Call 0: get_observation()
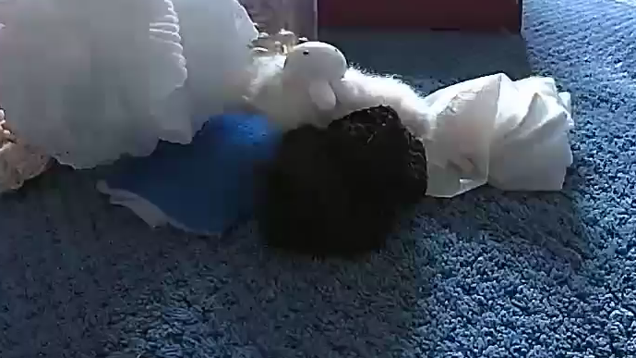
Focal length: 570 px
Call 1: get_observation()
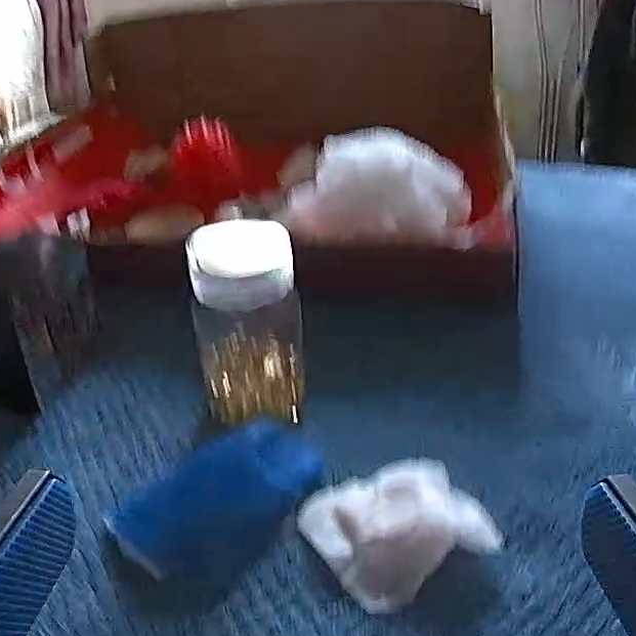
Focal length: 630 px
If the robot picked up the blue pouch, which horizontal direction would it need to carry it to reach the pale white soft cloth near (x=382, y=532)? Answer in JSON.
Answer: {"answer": "right"}
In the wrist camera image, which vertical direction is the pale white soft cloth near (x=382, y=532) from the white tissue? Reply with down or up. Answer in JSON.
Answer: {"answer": "down"}
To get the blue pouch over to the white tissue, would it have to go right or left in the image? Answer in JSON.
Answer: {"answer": "right"}
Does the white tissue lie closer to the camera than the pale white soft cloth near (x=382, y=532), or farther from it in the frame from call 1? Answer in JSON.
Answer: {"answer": "farther"}
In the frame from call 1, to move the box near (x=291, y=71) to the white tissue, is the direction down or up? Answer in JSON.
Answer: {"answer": "down"}
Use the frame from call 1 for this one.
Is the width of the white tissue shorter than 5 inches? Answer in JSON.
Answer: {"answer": true}
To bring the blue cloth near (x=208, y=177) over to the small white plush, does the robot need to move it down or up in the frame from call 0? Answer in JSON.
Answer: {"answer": "up"}
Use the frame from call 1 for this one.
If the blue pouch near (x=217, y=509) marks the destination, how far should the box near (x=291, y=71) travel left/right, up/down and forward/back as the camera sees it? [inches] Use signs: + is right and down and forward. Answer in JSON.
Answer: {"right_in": -0.3, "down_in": 10.9, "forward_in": -12.6}
